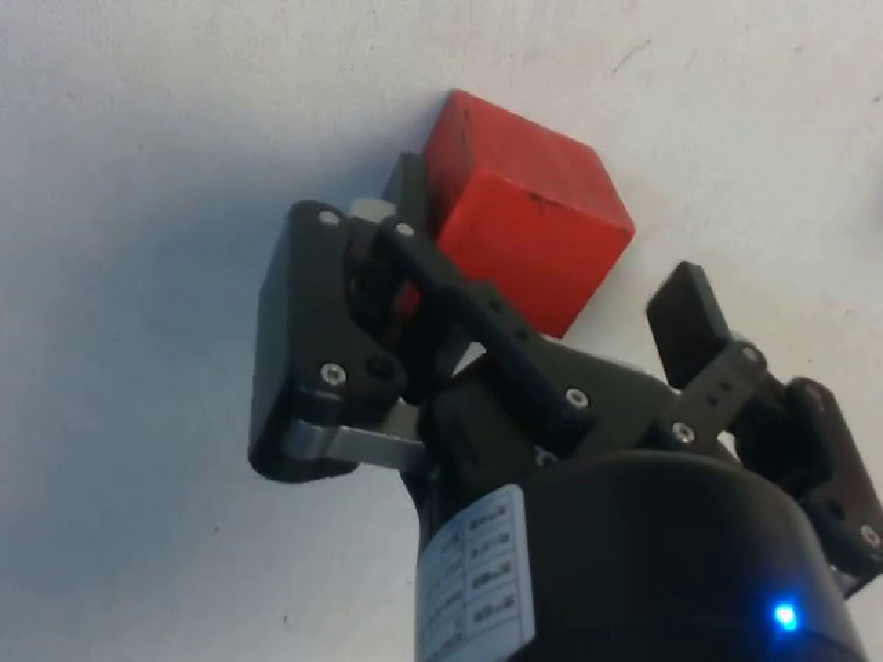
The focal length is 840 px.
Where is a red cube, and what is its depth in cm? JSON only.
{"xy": [531, 219], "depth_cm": 21.3}
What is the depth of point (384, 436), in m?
0.15
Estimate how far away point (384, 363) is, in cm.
15.6
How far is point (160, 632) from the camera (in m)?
0.39
